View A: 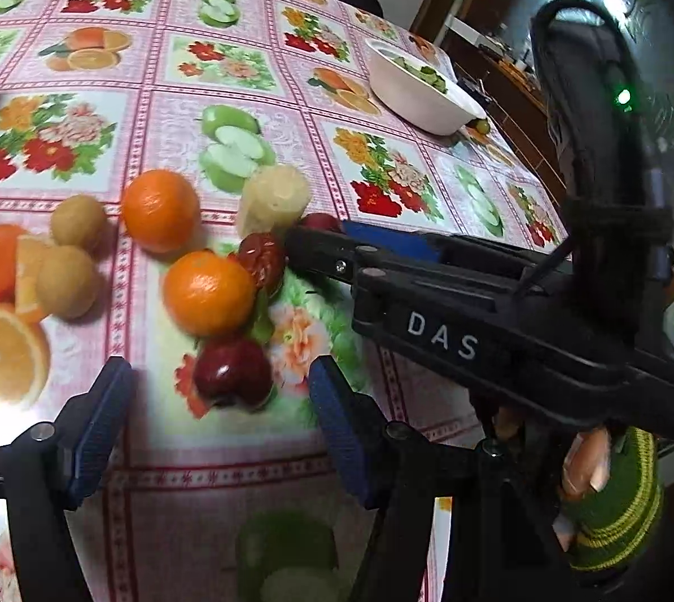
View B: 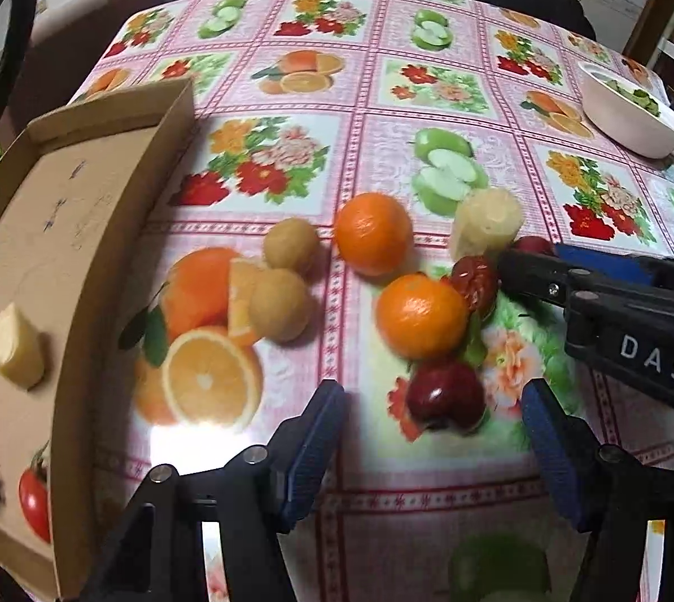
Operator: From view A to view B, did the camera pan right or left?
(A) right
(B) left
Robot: (B) left
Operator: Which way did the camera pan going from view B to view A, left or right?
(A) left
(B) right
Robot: (B) right
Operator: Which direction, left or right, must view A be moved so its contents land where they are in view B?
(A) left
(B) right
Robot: (B) right
